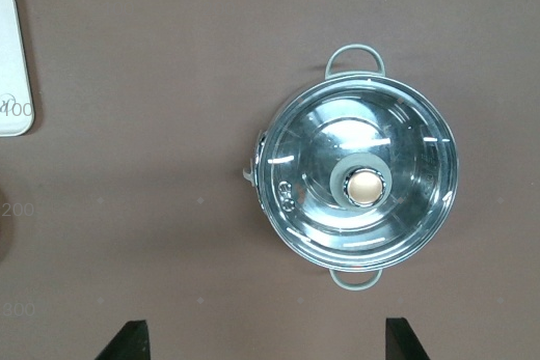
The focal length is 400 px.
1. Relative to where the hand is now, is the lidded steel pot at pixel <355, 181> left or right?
Right.
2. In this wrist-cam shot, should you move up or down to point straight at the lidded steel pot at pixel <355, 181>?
Up.
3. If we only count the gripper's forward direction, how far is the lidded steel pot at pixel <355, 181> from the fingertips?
275 mm.
